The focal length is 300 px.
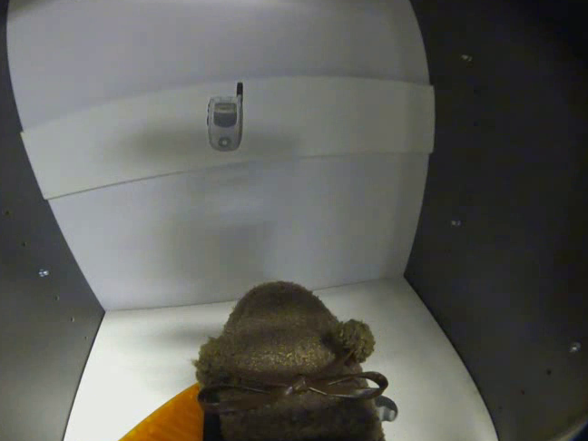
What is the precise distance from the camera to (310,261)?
278 millimetres

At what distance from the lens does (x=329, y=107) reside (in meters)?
0.205

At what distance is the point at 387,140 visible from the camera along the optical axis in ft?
0.744

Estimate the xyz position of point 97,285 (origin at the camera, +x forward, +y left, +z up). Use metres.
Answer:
(0.242, 0.193, -0.071)

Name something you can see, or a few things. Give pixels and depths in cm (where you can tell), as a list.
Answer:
- thin brown bow (294, 387)
- brown fuzzy shoe (288, 342)
- pale floor panel (147, 360): 20.4 cm
- small grey fitting (388, 409)
- back wall (328, 124): 21.2 cm

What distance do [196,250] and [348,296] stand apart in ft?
0.527

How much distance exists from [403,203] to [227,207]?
0.157 meters

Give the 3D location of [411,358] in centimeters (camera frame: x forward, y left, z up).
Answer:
(21.4, -10.7, -12.7)

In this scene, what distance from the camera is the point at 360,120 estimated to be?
0.703 feet

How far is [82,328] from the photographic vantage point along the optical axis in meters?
0.211

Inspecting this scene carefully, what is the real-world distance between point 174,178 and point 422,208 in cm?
21.9

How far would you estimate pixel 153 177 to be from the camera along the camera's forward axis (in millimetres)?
202

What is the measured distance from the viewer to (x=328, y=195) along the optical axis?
24.4 cm

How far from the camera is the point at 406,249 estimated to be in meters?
0.294

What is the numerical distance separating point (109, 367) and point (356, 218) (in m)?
0.268
